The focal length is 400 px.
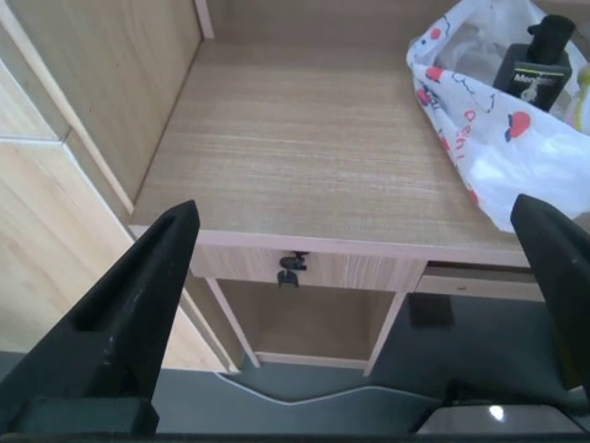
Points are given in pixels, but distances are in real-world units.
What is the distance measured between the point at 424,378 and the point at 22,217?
0.889 meters

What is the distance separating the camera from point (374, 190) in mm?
416

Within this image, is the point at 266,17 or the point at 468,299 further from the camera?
the point at 468,299

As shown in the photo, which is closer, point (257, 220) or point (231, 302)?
point (257, 220)

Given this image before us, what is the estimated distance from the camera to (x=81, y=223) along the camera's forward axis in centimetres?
41.6

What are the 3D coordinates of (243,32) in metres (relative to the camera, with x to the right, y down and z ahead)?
(-0.072, -0.269, 0.583)

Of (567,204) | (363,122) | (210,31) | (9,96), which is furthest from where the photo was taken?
(210,31)

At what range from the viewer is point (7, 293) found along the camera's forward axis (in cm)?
61.8

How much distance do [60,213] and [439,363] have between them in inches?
35.24

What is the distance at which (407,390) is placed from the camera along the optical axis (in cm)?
94.6

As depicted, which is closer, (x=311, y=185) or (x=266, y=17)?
(x=311, y=185)

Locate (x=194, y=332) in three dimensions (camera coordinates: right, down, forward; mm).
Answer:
(-170, 190, 693)

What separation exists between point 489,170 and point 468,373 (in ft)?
2.565

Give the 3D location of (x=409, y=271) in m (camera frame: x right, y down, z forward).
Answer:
(0.132, 0.057, 0.453)

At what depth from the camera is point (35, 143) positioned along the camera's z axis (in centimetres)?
32.1

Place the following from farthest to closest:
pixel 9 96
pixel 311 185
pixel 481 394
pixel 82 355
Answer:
pixel 481 394 → pixel 311 185 → pixel 9 96 → pixel 82 355

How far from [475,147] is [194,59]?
37.8 cm

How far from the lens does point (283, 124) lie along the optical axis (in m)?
0.472

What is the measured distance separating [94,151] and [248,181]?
14.5cm

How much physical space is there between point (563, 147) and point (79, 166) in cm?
39.0

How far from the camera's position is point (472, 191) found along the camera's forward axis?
368mm

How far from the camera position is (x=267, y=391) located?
0.965 metres

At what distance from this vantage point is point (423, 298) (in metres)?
1.077
